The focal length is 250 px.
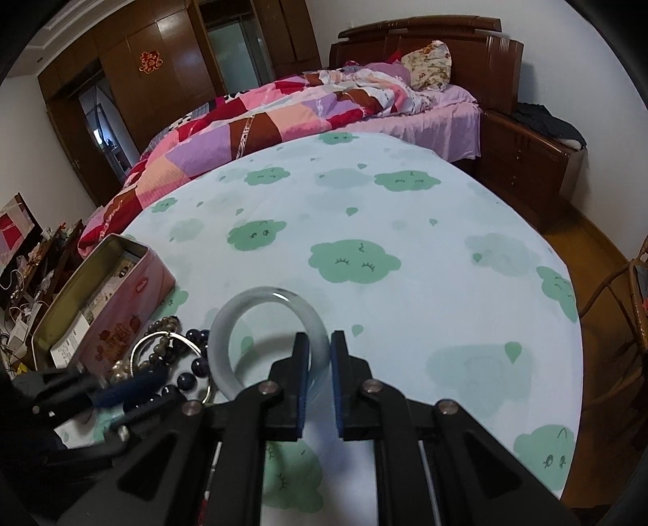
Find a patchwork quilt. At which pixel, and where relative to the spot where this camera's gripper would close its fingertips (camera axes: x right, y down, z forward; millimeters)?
[283,109], offset (-131, -693, 680)

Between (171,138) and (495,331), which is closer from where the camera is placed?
(495,331)

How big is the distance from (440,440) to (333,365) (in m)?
0.05

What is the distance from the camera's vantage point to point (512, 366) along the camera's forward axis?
0.328 ft

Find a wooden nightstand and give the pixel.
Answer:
(526,158)

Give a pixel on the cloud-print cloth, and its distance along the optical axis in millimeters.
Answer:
[405,226], 194 millimeters

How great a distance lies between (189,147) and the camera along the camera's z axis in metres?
0.71

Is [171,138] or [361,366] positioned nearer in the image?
[361,366]

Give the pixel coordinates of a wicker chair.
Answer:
[632,307]

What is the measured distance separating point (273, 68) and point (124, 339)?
10.787 feet

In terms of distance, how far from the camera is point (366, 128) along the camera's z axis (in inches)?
31.69

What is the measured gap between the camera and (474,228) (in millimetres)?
172

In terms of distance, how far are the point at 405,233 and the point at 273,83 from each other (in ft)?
4.15

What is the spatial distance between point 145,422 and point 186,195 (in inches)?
13.53

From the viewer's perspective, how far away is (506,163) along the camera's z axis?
0.86m

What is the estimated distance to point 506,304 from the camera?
125mm

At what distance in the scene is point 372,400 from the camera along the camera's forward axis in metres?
0.07

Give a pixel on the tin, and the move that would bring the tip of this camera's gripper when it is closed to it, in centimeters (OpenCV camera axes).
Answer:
(137, 283), offset (-16.3, -3.0, 5.3)

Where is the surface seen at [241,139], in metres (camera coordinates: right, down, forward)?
(-0.258, -0.471, 0.733)

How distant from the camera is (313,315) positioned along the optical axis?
12.3 centimetres

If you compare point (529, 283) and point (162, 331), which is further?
point (162, 331)

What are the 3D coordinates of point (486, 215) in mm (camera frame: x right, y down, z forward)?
(151, -54, 177)
